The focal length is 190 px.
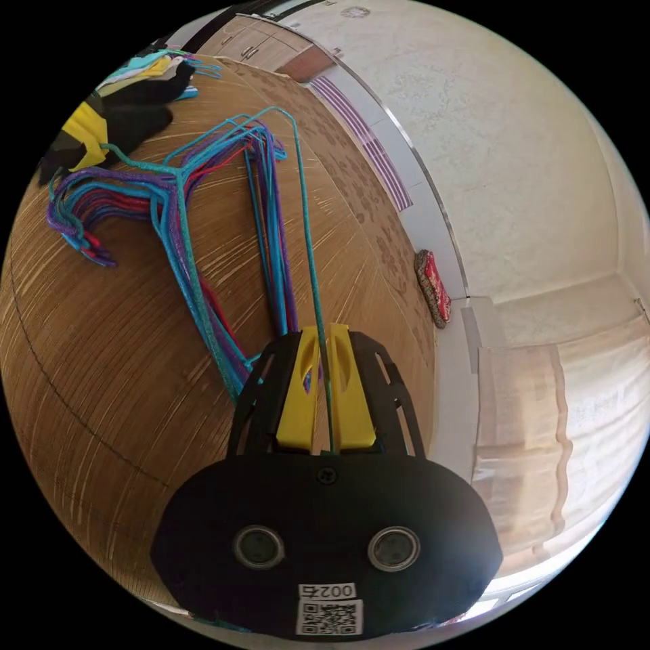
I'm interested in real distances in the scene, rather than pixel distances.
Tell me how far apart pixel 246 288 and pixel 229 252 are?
0.191 feet

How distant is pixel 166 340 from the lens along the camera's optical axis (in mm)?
166

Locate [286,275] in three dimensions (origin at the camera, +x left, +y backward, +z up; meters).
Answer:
(0.051, -0.229, 0.066)

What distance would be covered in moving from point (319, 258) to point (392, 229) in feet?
3.22

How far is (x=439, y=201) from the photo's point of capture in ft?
4.18

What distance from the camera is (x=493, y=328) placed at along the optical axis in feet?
4.37

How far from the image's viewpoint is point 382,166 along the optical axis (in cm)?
121.0

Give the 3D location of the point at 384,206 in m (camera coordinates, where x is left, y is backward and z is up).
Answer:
(-0.403, -1.141, 0.848)

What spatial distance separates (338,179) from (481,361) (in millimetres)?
1518

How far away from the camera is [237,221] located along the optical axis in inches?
9.96

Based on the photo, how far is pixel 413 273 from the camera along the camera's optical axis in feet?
4.35

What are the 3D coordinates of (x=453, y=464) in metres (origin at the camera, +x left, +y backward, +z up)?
(-0.739, -0.784, -0.795)

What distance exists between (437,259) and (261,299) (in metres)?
1.93

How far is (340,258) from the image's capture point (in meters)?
0.49

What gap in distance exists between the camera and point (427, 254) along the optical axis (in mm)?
1507

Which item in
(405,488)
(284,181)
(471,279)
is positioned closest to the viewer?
(405,488)

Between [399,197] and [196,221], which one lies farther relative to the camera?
[399,197]

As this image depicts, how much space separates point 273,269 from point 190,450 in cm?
24.1

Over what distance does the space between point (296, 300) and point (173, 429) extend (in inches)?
10.62

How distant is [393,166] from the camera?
1.19 m

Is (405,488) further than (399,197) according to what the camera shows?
No

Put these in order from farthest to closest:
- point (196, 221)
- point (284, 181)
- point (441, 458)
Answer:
point (441, 458) > point (284, 181) > point (196, 221)
